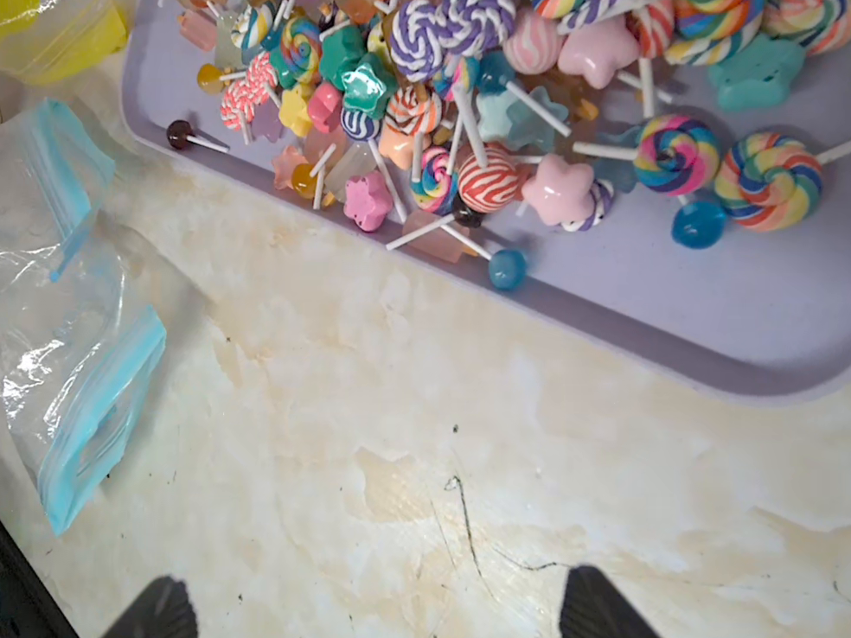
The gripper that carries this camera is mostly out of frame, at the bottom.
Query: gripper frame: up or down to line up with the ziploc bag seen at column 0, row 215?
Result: down
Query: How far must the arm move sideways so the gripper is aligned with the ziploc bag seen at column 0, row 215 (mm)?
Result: 240 left
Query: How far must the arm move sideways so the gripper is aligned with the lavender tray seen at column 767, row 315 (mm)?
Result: 119 right
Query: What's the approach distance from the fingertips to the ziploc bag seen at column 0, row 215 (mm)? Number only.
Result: 281
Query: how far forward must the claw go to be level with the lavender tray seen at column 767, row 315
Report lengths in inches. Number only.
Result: 3.7
